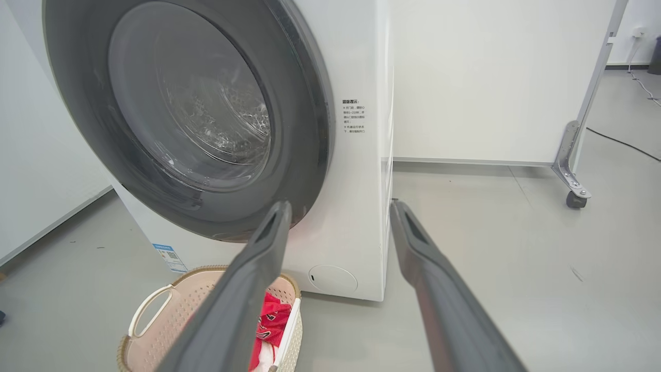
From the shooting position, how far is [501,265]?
0.621m

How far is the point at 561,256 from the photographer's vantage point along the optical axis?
618 millimetres

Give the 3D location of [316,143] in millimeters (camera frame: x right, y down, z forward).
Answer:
(-15, -71, 307)

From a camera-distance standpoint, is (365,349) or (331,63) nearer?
(331,63)

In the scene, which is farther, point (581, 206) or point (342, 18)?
point (581, 206)

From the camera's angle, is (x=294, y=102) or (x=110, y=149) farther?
(x=110, y=149)

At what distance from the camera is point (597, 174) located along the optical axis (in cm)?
88.4

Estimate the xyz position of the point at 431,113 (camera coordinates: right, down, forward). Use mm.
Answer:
(347, -298, 851)

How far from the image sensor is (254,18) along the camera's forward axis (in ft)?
0.857

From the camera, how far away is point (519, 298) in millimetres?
542

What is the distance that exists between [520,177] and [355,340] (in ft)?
2.809

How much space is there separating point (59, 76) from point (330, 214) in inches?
18.49

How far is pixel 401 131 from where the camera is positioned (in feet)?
3.013

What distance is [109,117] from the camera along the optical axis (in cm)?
42.0

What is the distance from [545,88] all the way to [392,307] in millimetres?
765

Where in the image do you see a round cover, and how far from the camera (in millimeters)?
[332, 279], 533 millimeters

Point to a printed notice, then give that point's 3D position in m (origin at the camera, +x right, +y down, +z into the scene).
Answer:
[354, 117], at (0.033, -0.110, 0.326)

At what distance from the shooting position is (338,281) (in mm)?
534

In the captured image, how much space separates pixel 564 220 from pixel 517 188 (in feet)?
0.608
